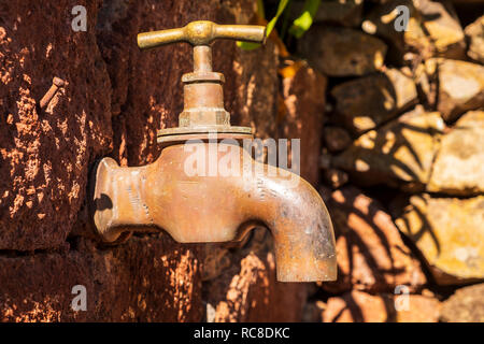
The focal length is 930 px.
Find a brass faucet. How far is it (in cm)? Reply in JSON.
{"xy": [213, 191], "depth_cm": 44.4}
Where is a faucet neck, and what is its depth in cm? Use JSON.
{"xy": [203, 94], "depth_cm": 44.7}
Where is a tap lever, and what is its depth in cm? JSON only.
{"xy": [202, 34], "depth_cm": 44.0}
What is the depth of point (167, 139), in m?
0.44
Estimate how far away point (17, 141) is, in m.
0.40
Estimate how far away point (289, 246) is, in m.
0.44
